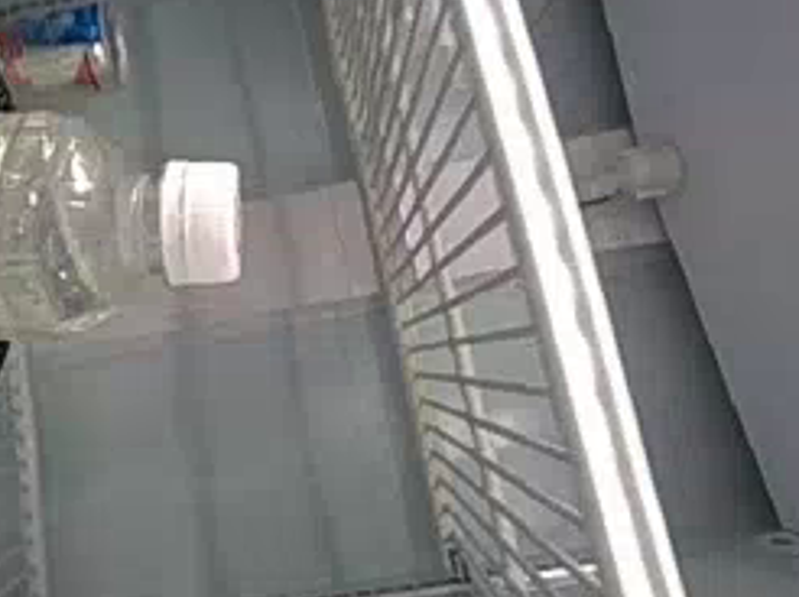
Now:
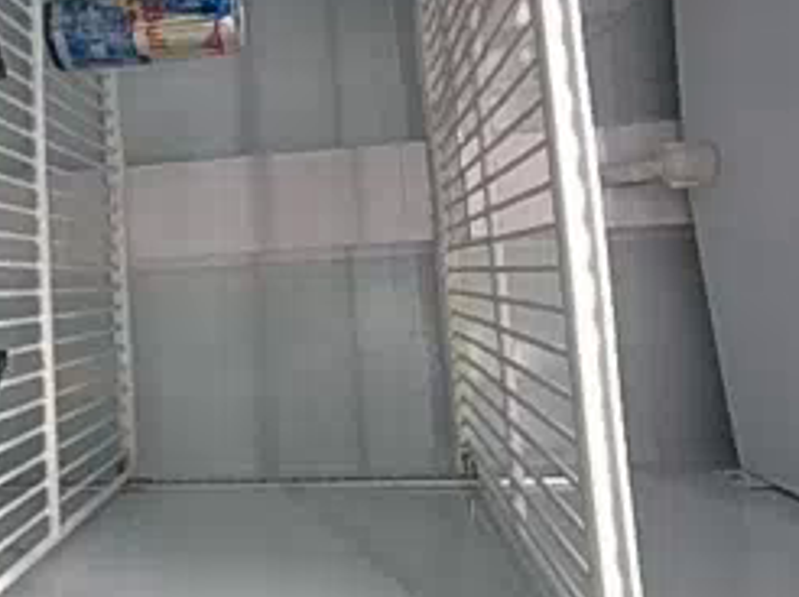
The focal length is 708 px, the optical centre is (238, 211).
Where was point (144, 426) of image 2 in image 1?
[58, 563]
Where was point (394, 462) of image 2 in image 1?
[369, 571]
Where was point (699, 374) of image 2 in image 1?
[710, 417]
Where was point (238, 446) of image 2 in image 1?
[177, 573]
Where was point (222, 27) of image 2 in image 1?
[93, 58]
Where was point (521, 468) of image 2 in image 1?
[515, 563]
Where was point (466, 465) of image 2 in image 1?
[454, 565]
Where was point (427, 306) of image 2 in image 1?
[383, 373]
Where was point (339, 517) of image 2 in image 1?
out of view
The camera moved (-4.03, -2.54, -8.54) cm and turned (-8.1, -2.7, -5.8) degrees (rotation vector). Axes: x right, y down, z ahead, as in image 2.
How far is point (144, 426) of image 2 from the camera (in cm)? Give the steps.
Match in image 1: (58, 563)
Lens distortion: small
With the camera's turn undone = (58, 563) rotated by (8.1, 2.7, 5.8) degrees = (75, 426)
Disparity in x = 75 - 144 = -69 px
Pixels from centre = 75 - 238 = -163 px
Depth = (focal length × move right - pixels from centre × move ahead) / disparity = (708 × (-4.03) - (-163) × (-8.54)) / (-69) = (-2853.24 - 1392.02) / (-69) = -4245.26 / (-69) = 61.5 cm
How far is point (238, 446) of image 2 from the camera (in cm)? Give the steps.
Match in image 1: (177, 573)
Lens distortion: small
With the camera's turn undone = (177, 573) rotated by (8.1, 2.7, 5.8) degrees = (184, 448)
Disparity in x = 184 - 238 = -54 px
Pixels from centre = 184 - 238 = -54 px
Depth = (focal length × move right - pixels from centre × move ahead) / disparity = (708 × (-4.03) - (-54) × (-8.54)) / (-54) = (-2853.24 - 461.16) / (-54) = -3314.4 / (-54) = 61.4 cm
